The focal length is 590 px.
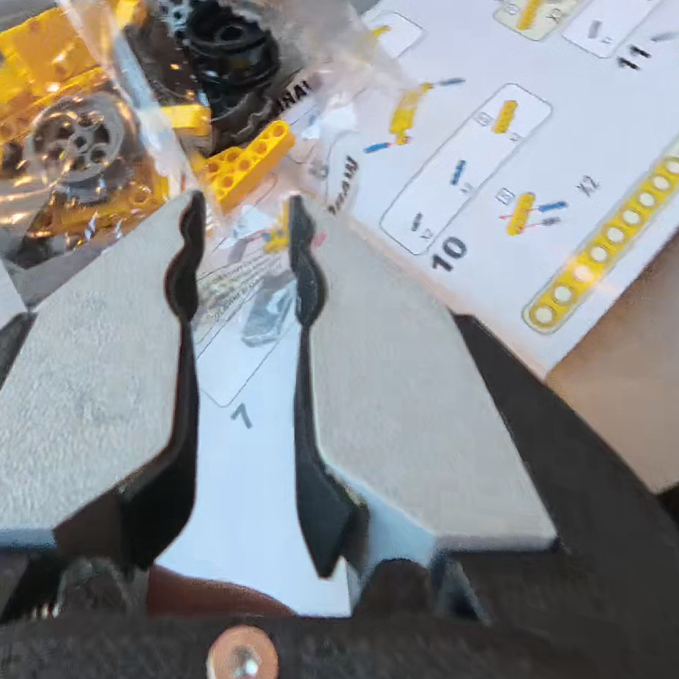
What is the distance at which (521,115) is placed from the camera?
0.662 ft

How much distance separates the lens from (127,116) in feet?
0.566

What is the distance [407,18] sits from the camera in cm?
21.3

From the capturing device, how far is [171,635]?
0.054 meters

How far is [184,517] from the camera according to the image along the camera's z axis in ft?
0.259

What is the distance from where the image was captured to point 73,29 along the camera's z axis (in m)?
0.176

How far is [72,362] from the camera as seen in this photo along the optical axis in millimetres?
81
